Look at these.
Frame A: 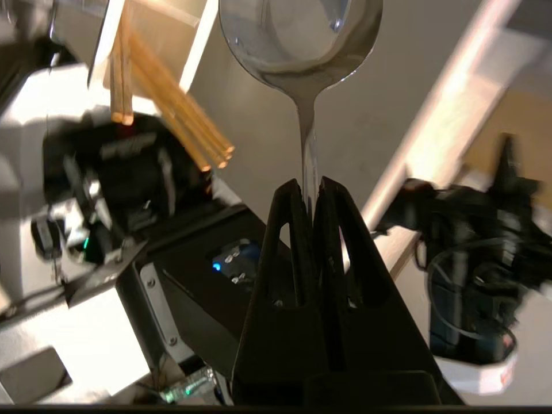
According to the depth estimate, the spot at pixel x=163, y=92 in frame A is 0.312 metres from the camera.
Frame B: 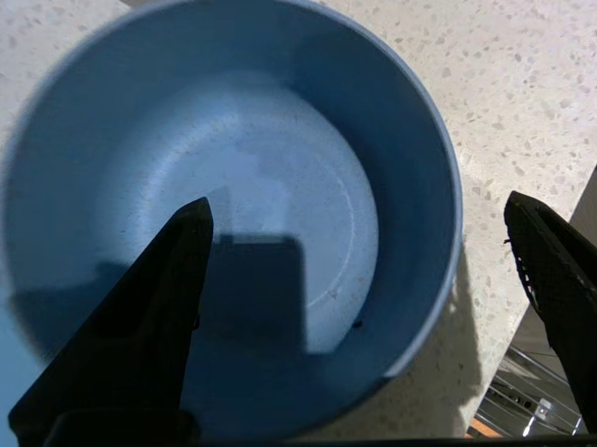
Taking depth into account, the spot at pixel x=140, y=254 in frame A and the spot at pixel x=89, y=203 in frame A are 0.343 metres apart.
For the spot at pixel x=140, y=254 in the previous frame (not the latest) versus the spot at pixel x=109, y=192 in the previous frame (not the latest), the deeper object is the spot at pixel x=109, y=192 in the previous frame (not the latest).
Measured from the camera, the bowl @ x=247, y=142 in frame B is 0.177 metres away.
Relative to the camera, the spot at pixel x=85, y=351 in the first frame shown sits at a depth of 0.412 metres.
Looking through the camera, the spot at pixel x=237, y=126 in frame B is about 0.178 metres away.
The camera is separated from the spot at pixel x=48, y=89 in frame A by 0.575 metres.
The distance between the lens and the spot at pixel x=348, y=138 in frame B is 0.167 metres.
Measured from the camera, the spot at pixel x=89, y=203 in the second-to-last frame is 0.730 metres away.
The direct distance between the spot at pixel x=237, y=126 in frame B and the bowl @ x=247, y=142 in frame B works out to 0.008 metres.
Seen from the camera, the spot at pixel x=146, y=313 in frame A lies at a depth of 0.448 metres.
